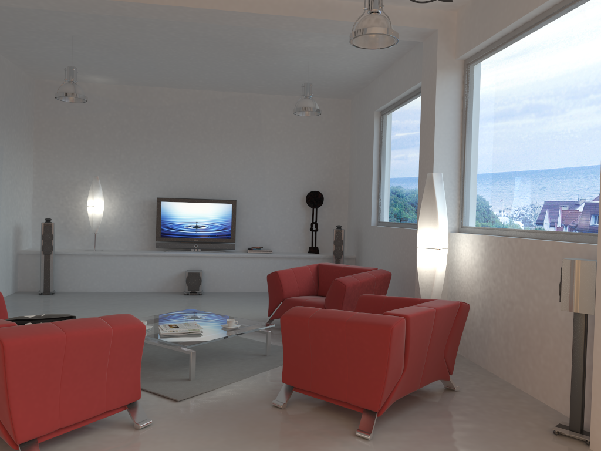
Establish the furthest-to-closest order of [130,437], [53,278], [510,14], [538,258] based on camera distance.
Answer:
[53,278]
[510,14]
[538,258]
[130,437]

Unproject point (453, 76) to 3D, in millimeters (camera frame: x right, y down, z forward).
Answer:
(1596, -1560, 5435)

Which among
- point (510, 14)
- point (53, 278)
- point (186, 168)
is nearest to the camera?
point (510, 14)

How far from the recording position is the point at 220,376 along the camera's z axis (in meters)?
4.25

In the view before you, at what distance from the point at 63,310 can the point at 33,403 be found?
4.46 m

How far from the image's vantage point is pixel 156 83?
28.9 feet

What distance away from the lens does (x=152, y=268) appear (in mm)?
8586

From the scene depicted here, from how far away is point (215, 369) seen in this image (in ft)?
14.5

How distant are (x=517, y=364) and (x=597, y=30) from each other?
2.55 metres

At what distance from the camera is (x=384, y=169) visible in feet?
26.5

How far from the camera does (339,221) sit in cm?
968

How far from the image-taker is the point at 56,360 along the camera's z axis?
9.11 ft

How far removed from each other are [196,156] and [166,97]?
1.15m

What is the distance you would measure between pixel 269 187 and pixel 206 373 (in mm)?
5500

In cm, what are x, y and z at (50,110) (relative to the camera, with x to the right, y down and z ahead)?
(-425, -195, 883)

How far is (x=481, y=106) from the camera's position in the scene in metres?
5.12

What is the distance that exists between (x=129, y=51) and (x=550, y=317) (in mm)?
6108

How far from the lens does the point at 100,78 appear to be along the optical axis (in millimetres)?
8631

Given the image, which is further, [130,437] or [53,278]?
[53,278]

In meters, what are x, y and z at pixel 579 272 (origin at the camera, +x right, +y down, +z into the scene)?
(1.71, 0.29, 3.18)

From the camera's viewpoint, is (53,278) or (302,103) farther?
(53,278)

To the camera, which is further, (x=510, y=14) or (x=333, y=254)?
(x=333, y=254)

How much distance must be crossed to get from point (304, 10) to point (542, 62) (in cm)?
230
